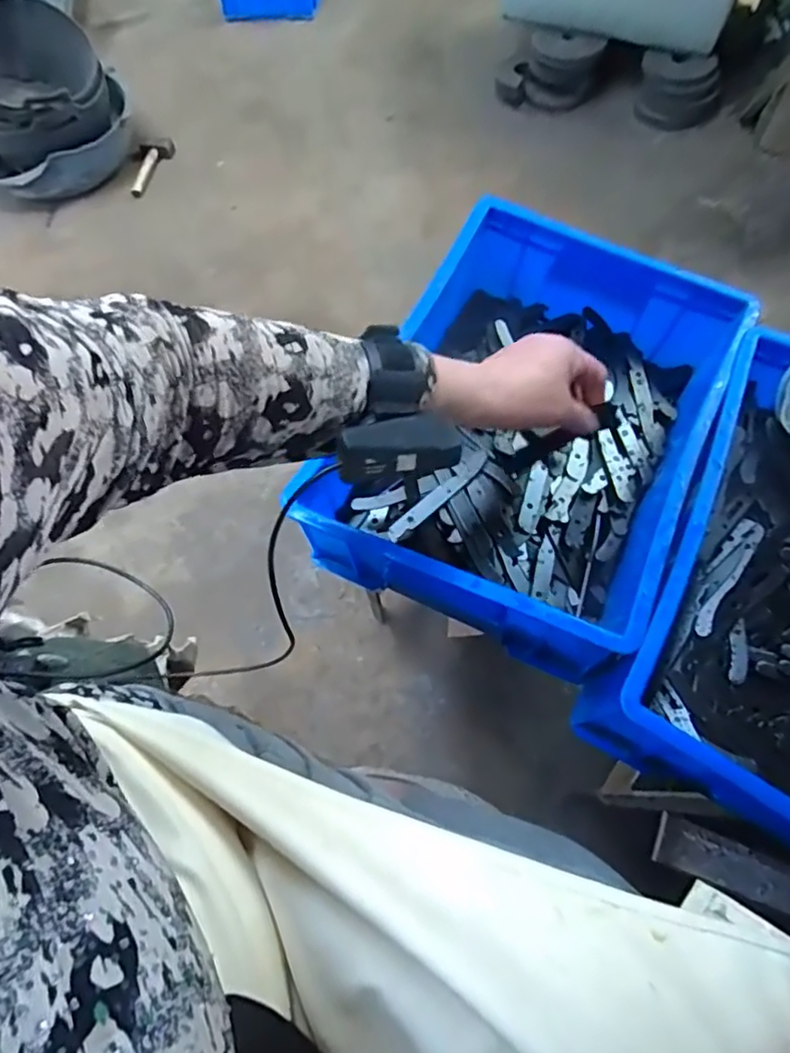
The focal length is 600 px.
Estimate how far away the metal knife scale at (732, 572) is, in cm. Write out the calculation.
Endpoints: (756, 522), (695, 633)
Actual size ≈ 11.4 cm
Size in pixels = √((756 - 695)² + (633 - 522)²) = 127 px
Distance from the camera = focal length · actual size / size in pixels = 600 · 11.4 / 127 = 53.9 cm
